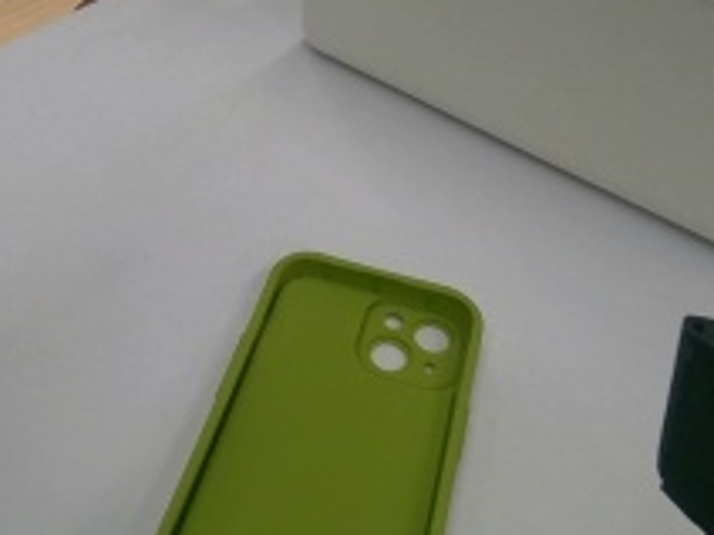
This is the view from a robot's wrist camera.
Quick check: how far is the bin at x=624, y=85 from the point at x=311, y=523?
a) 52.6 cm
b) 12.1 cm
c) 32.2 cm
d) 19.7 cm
d
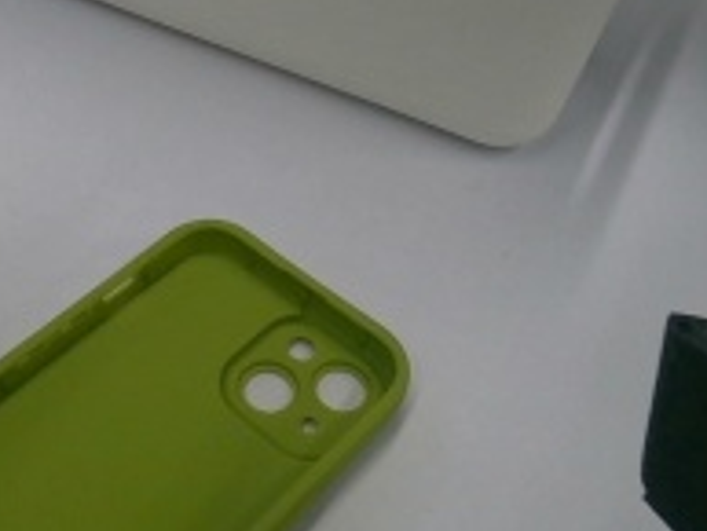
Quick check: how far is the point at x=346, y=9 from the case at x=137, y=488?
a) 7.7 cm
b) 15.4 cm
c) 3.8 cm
b
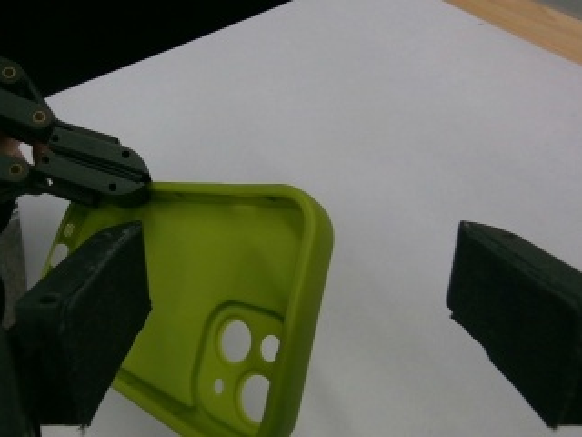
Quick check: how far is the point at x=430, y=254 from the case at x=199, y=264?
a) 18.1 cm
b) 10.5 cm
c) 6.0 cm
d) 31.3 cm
a
